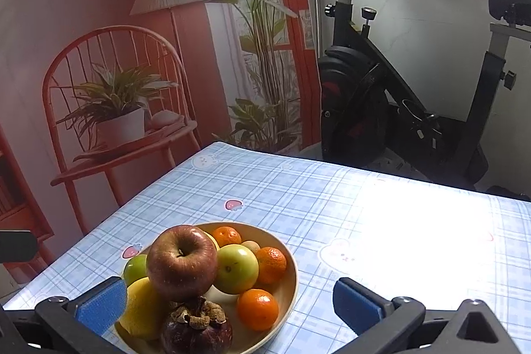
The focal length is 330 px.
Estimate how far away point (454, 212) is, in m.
0.354
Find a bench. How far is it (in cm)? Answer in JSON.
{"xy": [382, 217], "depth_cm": 38.0}
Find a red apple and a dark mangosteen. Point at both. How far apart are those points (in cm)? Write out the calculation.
Red apple: at (182, 267), depth ≈ 24.7 cm
Dark mangosteen: at (196, 332), depth ≈ 23.5 cm
Difference across the image ≈ 5.0 cm
Depth difference = 24.7 - 23.5 = 1.2 cm
Total distance = sqrt(difference across the image^2 + depth difference^2) = sqrt(5.0^2 + 1.2^2) = 5.1 cm
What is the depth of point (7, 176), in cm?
72.5
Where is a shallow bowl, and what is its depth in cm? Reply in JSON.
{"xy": [289, 287], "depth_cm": 29.8}
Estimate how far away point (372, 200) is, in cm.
41.5
